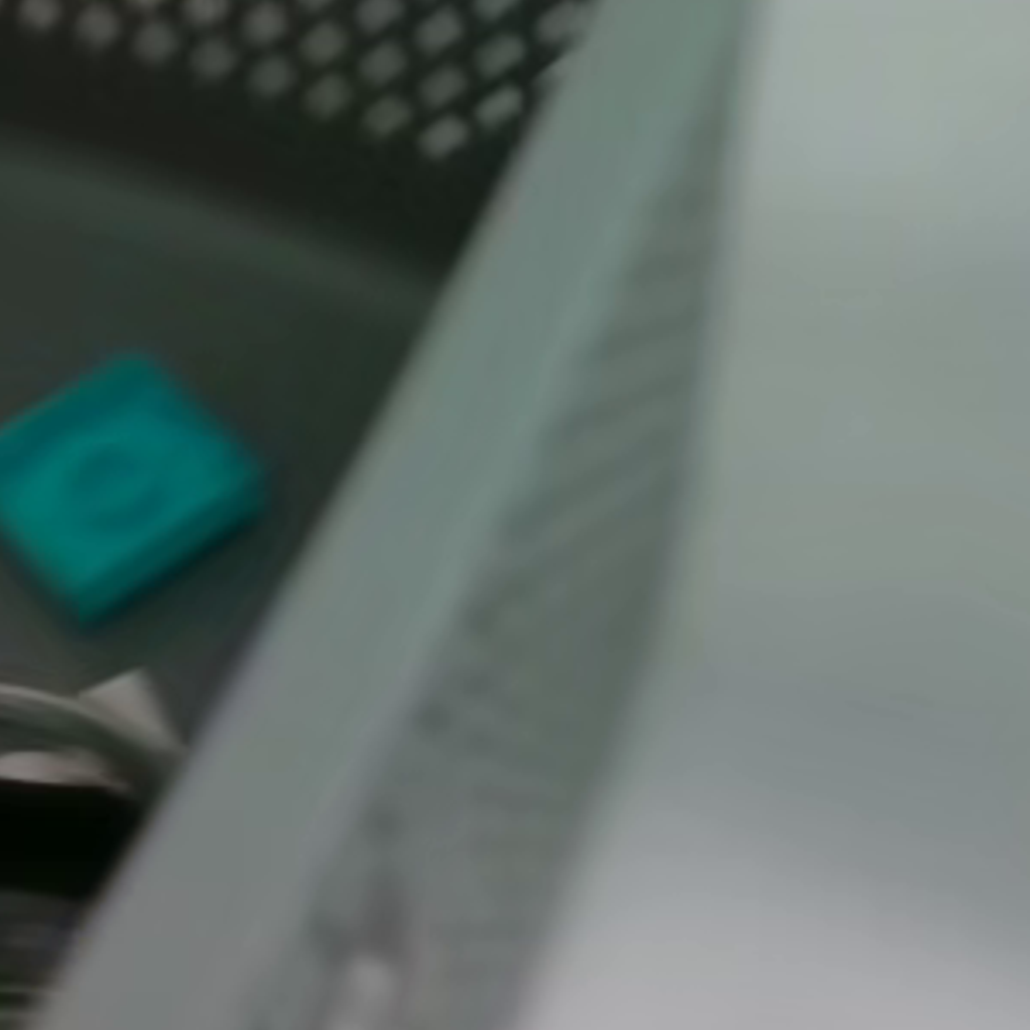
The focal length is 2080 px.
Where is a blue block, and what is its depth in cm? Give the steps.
Position in the image: (108, 482)
Opposite edges: (12, 549), (208, 416)
Size in pixels = √((208 - 12)² + (549 - 416)²) = 237 px
Physical size ≈ 3.4 cm
Distance = focal length × physical size / size in pixels = 2080 × 3.4 / 237 = 29.8 cm
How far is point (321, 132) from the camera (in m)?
0.325
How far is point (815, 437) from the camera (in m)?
0.326
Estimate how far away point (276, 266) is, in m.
0.340
